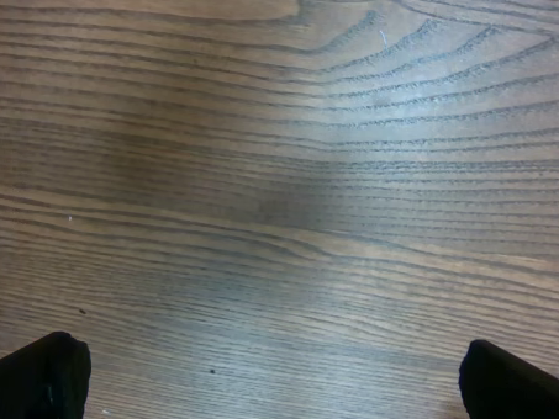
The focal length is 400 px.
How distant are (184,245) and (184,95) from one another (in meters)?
0.087

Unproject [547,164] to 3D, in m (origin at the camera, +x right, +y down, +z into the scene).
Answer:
(0.148, -0.025, 0.224)

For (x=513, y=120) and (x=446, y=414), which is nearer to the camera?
(x=513, y=120)

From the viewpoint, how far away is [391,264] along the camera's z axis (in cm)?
23.9

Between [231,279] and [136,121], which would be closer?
[136,121]

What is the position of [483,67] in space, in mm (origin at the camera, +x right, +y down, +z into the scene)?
(107, -75, 213)

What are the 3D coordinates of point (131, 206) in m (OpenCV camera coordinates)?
(-0.087, -0.002, 0.234)

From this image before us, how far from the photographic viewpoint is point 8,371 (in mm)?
70

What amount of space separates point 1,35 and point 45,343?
0.675 feet

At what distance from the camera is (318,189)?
0.754ft

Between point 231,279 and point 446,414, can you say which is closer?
point 231,279

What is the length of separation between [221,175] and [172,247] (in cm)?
5.3

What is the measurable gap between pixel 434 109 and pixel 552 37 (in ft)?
0.220

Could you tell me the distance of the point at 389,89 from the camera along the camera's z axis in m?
0.216

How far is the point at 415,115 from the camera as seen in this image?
0.719ft

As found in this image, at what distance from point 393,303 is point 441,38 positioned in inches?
5.96

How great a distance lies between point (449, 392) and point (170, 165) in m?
0.227

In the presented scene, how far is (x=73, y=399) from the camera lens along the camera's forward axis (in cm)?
9.2

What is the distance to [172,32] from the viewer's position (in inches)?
8.33

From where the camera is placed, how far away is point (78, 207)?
0.235m

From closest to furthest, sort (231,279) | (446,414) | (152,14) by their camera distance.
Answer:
(152,14) → (231,279) → (446,414)

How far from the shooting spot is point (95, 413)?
26.9 cm

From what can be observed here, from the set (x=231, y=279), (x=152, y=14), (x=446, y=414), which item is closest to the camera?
(x=152, y=14)
